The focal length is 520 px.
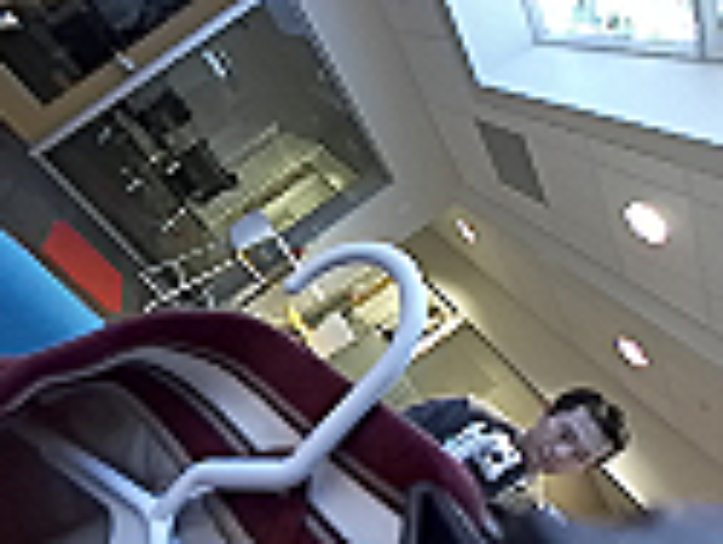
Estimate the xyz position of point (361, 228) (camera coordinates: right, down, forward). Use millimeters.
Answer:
(-1, -325, 3914)

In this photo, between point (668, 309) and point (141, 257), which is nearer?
point (668, 309)

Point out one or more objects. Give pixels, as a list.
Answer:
- person (569,436)
- maroon garment (164,350)

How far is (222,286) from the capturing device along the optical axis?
3680mm

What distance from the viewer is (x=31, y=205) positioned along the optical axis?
8.986ft

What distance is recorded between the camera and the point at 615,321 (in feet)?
10.777

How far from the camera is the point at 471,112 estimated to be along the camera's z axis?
3205 millimetres

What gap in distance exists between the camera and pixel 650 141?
2145 millimetres

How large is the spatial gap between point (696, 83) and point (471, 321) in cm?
268.2

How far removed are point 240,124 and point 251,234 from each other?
0.911 meters

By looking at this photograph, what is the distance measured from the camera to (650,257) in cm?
260.6

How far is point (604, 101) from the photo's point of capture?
2319 millimetres

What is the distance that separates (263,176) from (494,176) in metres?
1.614

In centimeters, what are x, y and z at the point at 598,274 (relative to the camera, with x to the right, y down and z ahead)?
(138.2, 1.8, 304.8)

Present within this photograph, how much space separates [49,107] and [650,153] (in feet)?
10.778

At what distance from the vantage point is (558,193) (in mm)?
2948

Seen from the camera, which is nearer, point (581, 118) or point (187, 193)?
point (581, 118)
